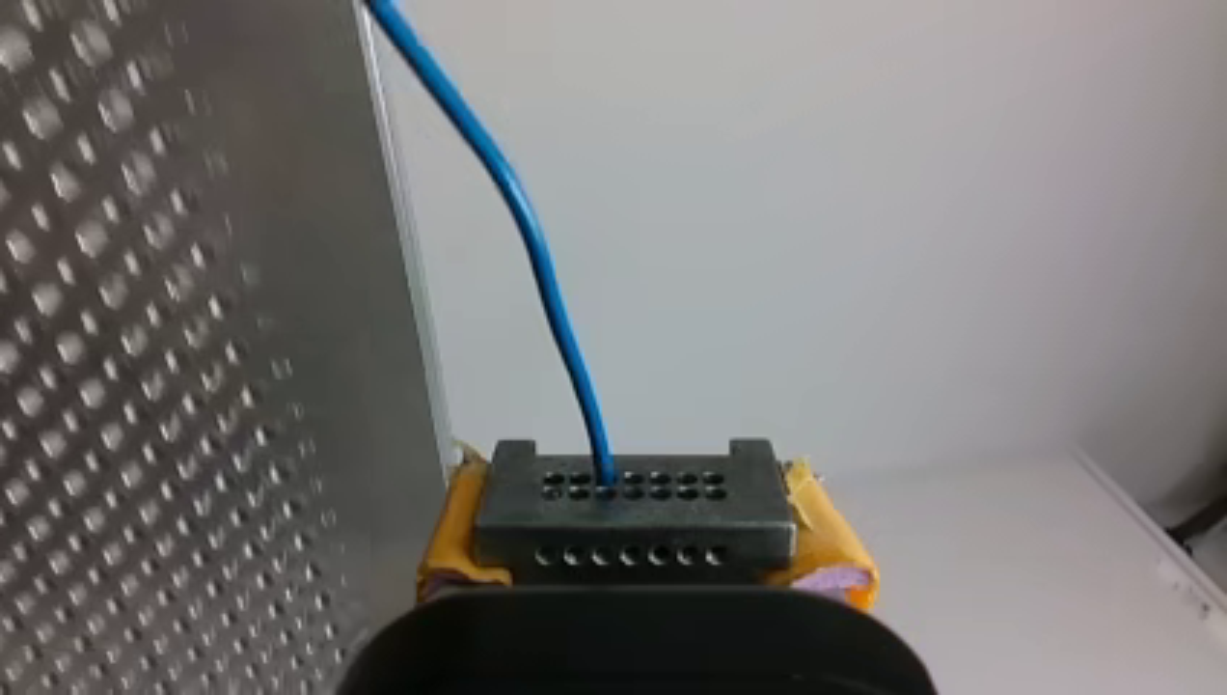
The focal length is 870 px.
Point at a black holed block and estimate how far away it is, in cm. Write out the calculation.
Position in the image: (638, 502)
Edges: (478, 512), (788, 512)
Size in the image = 788 - 478 = 310 px
Actual size ~ 4.2 cm
Distance = focal length * actual size / size in the image = 870 * 4.2 / 310 = 11.8 cm
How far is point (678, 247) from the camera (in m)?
1.101
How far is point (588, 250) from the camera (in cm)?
107.8
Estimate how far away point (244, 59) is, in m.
0.253
